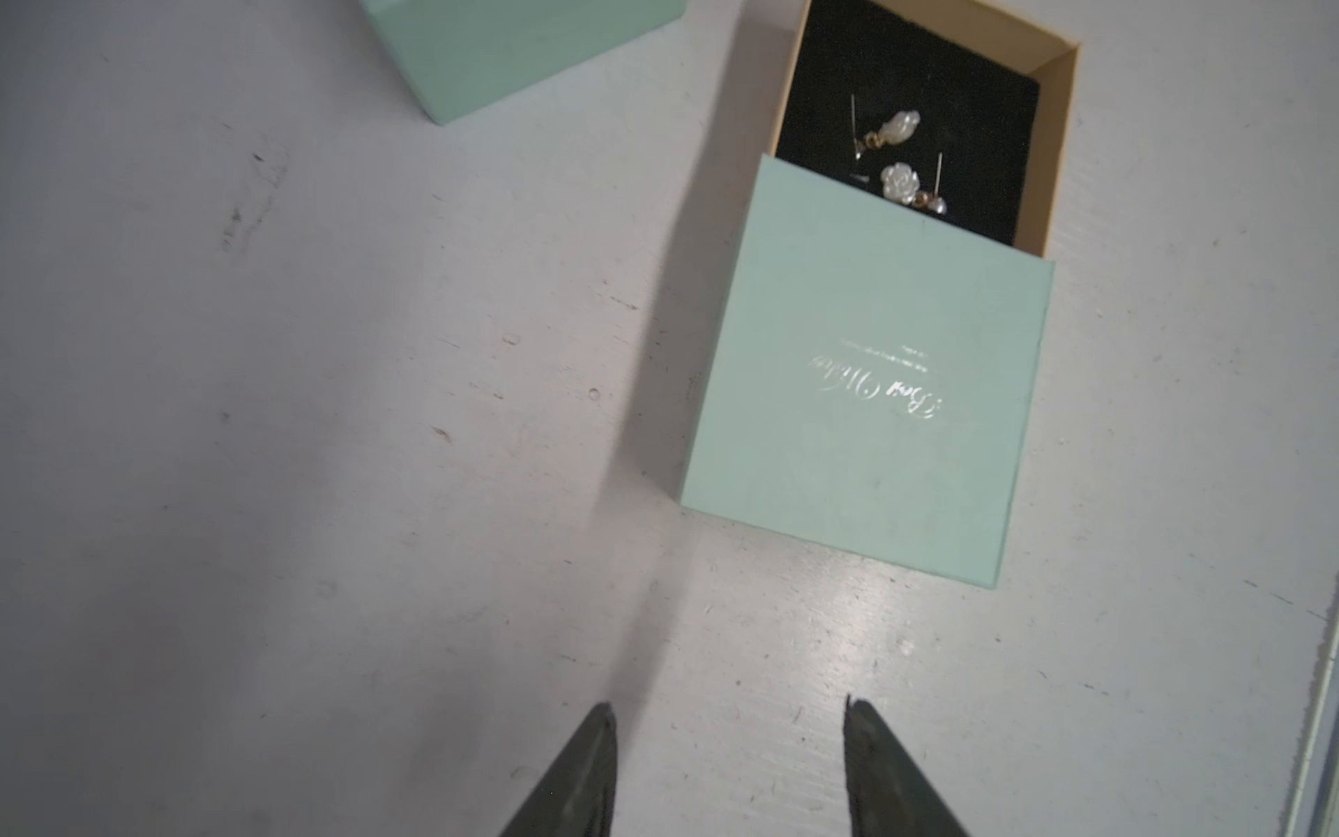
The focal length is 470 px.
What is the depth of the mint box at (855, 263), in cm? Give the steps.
Real size ≈ 9.1 cm
Opposite edges: (742, 236), (1045, 309)
Apparent size = √((1045 − 742)² + (309 − 236)²) = 312 px
Depth = focal length × real size ÷ apparent size = 470 × 9.1 ÷ 312 = 13.7 cm
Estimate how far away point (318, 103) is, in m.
0.14
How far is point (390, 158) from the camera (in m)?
0.14
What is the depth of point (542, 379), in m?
0.14
